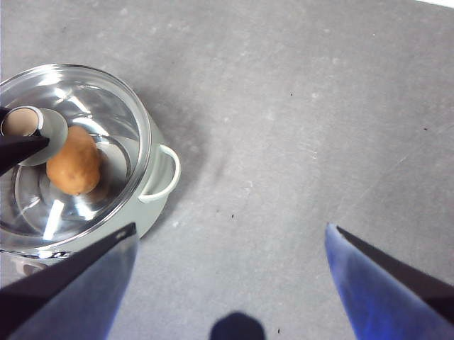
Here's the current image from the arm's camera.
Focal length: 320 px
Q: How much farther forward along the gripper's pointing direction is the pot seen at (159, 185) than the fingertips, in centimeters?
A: The along-axis distance from the fingertips to the pot seen at (159, 185) works out to 24.8 cm.
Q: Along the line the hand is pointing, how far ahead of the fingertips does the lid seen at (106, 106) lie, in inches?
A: The approach depth from the fingertips to the lid seen at (106, 106) is about 12.8 in.
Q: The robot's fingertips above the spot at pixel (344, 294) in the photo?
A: Yes.
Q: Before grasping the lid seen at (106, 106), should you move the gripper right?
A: No
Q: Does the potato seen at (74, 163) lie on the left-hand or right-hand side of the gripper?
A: In this image, the potato seen at (74, 163) sits on the gripper's left.
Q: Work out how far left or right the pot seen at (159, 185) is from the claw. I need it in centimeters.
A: To line the gripper up with the pot seen at (159, 185), it needs to move 9.0 cm left.
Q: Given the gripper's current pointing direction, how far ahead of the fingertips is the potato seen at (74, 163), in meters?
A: The remaining forward travel before the fingers are even with the potato seen at (74, 163) is 0.264 m.
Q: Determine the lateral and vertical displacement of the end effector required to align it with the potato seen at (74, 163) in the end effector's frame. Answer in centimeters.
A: To line the gripper up with the potato seen at (74, 163) in its own frame, it should move 19.9 cm left and 6.8 cm down.
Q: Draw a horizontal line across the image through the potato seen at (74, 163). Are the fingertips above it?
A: No.
